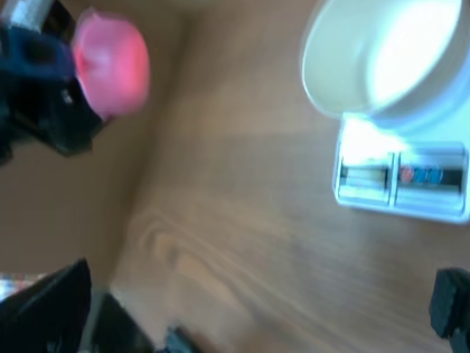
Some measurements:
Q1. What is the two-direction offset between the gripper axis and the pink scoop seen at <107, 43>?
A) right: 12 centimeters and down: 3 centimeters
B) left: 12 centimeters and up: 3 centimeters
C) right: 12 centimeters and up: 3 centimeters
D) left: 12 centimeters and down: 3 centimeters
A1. B) left: 12 centimeters and up: 3 centimeters

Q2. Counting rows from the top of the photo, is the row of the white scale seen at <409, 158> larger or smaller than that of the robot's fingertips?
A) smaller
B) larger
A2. A) smaller

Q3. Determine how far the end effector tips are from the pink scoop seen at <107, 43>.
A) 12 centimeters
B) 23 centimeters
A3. B) 23 centimeters

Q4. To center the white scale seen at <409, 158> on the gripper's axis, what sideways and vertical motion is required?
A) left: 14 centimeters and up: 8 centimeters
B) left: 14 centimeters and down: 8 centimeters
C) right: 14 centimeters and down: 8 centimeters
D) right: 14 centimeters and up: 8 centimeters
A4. C) right: 14 centimeters and down: 8 centimeters

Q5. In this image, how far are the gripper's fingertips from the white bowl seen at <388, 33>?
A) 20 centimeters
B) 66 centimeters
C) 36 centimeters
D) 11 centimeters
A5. C) 36 centimeters

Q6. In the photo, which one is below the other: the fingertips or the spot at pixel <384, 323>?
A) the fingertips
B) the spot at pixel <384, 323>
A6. B) the spot at pixel <384, 323>

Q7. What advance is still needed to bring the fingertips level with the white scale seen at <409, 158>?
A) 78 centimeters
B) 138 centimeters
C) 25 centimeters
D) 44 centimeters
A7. C) 25 centimeters

